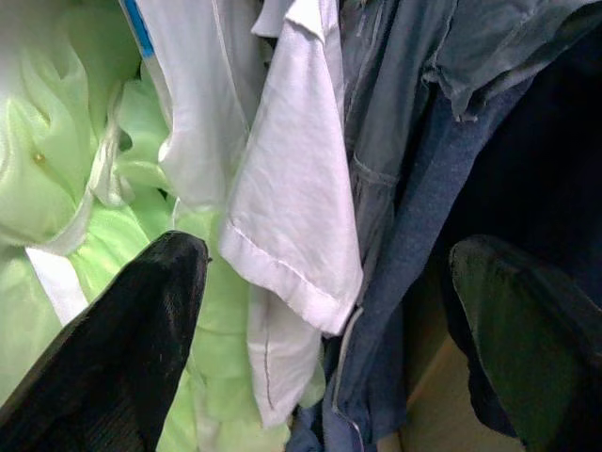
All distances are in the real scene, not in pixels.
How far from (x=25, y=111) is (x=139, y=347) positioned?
0.888 feet

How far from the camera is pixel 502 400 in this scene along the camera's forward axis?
0.079 m

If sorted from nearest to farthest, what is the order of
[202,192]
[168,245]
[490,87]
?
[168,245]
[490,87]
[202,192]

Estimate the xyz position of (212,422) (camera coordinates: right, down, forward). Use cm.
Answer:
(-12.1, 26.9, 50.9)

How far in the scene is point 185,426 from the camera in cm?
45.8

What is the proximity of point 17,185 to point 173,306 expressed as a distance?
251 millimetres

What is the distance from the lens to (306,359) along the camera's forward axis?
1.453ft

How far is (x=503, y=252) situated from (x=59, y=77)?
315mm

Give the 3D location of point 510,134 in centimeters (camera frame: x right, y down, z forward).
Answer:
(14.1, -5.9, 25.8)

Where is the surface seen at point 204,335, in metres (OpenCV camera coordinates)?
(-0.107, 0.125, 0.419)

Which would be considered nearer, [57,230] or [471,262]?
[471,262]

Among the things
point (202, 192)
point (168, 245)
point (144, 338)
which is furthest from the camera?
point (202, 192)

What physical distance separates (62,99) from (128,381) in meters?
0.289

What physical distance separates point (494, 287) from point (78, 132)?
310 millimetres

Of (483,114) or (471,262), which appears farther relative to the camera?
(483,114)

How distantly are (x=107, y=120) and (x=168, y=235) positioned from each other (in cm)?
27.3

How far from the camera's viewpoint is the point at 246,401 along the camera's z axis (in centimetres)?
47.7

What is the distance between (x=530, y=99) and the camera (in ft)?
0.787

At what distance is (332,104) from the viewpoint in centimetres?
19.6

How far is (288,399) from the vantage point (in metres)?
0.491

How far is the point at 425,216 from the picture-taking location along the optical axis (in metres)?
0.313

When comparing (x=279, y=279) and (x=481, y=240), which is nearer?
(x=481, y=240)

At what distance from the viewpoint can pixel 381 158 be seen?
1.082ft
